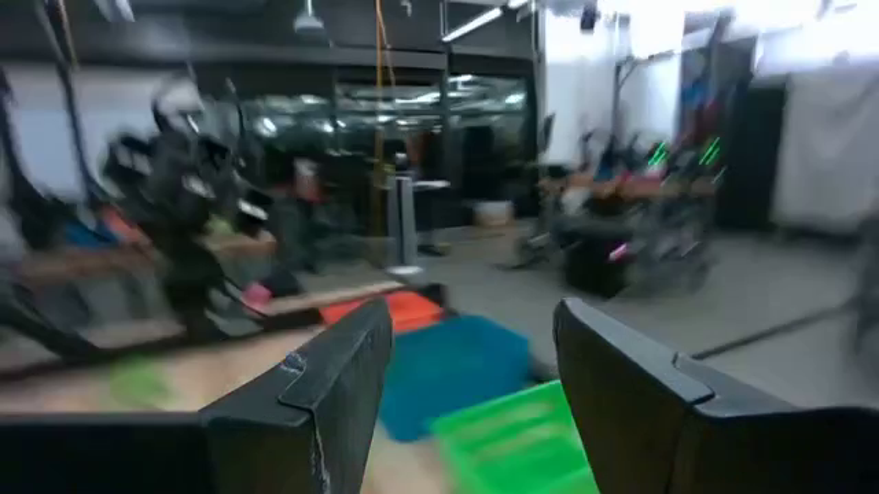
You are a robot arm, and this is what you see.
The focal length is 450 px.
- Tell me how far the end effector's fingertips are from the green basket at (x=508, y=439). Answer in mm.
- 344 mm
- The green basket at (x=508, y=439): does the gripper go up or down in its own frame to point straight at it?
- down
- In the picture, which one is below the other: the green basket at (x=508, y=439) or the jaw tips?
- the green basket at (x=508, y=439)
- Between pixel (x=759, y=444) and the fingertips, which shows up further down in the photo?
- pixel (x=759, y=444)
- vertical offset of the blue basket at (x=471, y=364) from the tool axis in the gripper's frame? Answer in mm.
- 223 mm down
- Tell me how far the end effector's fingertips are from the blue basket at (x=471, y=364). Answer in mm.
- 367 mm
